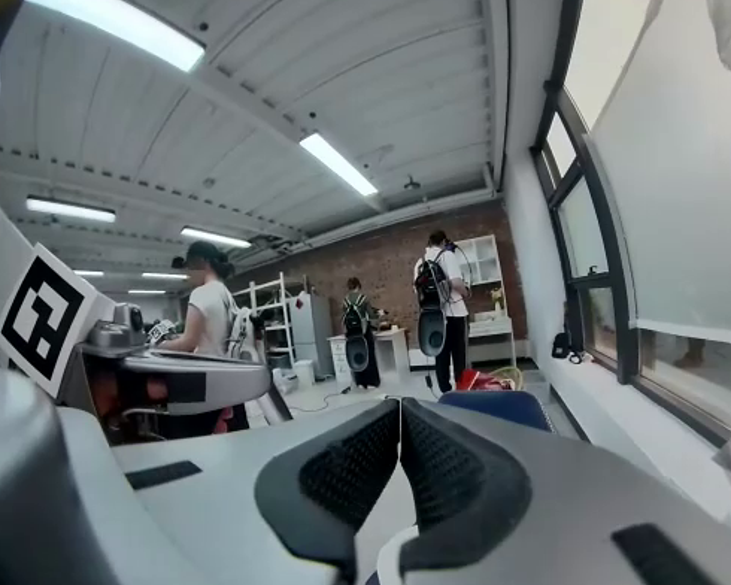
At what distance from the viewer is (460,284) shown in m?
2.02

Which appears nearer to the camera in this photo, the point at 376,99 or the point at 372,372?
the point at 376,99

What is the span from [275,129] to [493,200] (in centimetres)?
327.7

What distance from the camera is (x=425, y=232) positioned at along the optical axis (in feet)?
12.23

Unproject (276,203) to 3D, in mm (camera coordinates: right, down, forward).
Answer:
(-1487, -1440, 3542)

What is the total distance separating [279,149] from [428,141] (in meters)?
1.76

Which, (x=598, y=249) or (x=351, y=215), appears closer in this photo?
(x=598, y=249)

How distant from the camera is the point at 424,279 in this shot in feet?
6.97

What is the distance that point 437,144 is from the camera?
2409 mm

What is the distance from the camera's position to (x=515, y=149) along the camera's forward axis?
202.7 cm

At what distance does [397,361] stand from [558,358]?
2.28 m

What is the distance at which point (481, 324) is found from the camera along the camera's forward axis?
2728 millimetres

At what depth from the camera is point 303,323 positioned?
4.11 metres

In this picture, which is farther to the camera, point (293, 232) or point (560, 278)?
point (293, 232)

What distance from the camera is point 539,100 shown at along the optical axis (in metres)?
1.27

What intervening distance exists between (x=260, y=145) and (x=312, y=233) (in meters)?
2.68

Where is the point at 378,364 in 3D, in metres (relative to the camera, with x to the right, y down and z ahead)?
(0.188, 1.167, 3.566)
